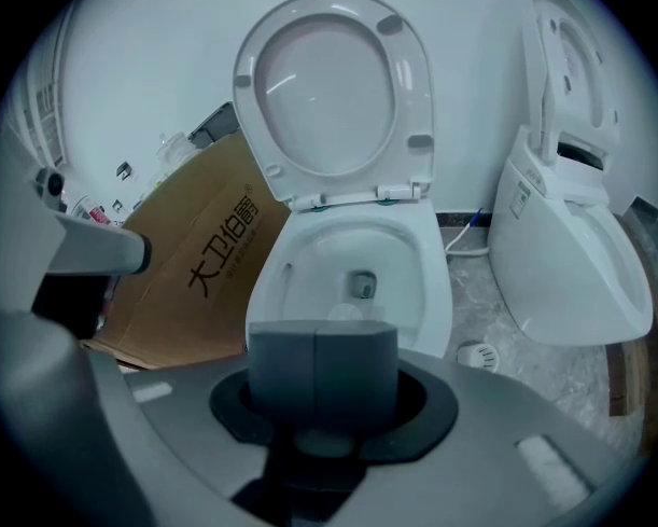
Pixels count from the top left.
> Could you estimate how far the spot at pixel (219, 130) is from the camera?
It's roughly 15.1 inches from the lens.
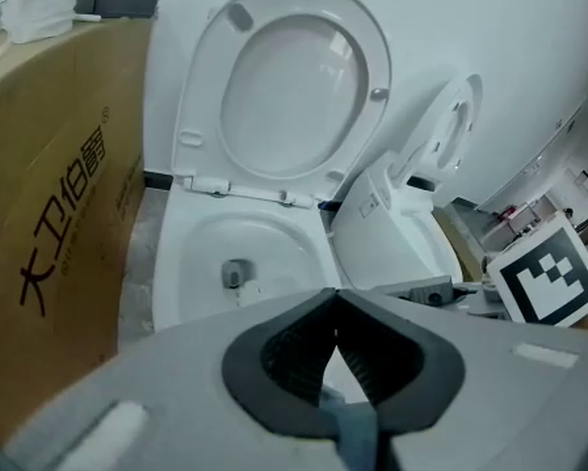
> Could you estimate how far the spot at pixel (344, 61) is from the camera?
It's roughly 9.2 inches from the lens.
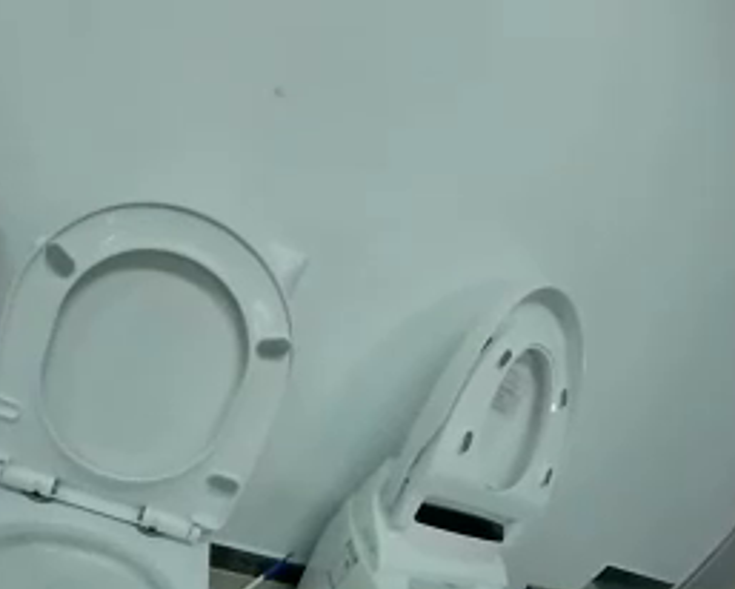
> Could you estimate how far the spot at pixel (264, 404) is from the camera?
It's roughly 20.1 inches from the lens.
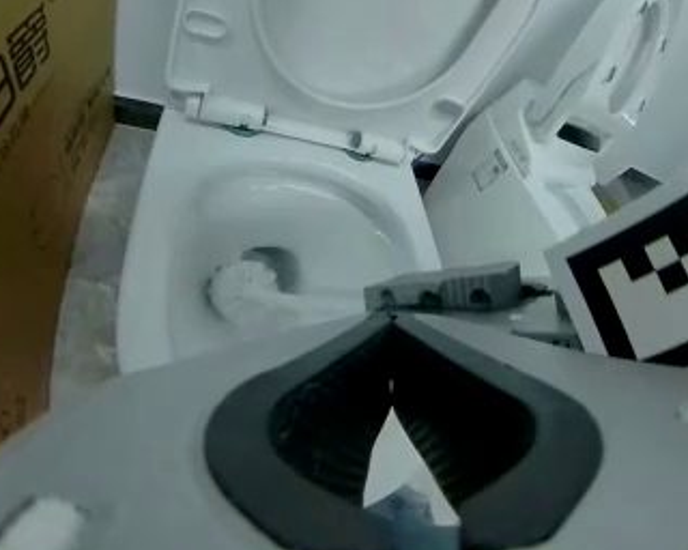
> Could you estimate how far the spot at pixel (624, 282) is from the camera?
It's roughly 3.3 inches from the lens.
